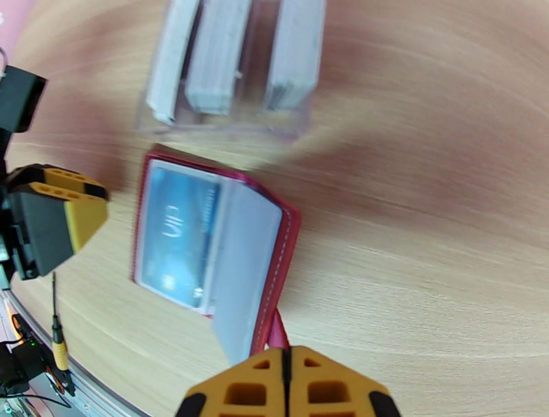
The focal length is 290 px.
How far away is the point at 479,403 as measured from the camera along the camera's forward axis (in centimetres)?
15.1

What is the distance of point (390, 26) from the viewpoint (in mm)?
139

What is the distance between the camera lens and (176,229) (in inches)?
7.10

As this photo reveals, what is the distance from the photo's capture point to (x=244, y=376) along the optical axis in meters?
0.070

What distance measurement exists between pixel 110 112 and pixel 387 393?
25.7 cm

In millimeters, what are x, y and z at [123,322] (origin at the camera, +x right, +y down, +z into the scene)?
(-150, 100, 223)

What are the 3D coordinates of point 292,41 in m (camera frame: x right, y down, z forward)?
(0.003, -0.057, 0.081)

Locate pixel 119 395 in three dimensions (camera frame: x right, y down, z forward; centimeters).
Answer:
(-20.2, 22.1, 25.2)

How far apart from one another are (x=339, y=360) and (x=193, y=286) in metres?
0.111

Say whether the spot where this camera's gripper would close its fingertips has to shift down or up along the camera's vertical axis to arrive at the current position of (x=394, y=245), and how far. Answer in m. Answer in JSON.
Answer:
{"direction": "up", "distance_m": 0.032}

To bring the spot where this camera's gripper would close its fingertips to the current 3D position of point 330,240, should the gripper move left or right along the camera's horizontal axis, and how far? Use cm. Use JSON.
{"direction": "right", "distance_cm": 2.5}

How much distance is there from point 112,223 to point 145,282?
0.201 ft

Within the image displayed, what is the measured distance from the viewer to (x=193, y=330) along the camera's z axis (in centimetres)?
20.1

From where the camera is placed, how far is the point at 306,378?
68 millimetres

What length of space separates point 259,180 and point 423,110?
107 millimetres

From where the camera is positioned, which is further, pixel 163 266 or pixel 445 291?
pixel 163 266

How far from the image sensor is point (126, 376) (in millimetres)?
238

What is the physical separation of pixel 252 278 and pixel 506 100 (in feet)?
0.610

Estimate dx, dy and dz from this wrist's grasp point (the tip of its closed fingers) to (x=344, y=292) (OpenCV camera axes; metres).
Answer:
(0.034, -0.002, 0.079)

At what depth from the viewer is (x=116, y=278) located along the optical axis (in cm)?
21.6

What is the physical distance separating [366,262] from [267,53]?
0.142 meters

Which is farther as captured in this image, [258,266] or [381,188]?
[381,188]

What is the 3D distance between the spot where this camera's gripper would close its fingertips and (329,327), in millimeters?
91

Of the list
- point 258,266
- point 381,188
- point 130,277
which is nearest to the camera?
point 258,266

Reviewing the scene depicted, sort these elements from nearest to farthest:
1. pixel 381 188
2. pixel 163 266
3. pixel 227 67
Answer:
pixel 227 67
pixel 381 188
pixel 163 266

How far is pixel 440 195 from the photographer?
14.8cm

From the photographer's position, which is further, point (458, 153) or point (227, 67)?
point (458, 153)
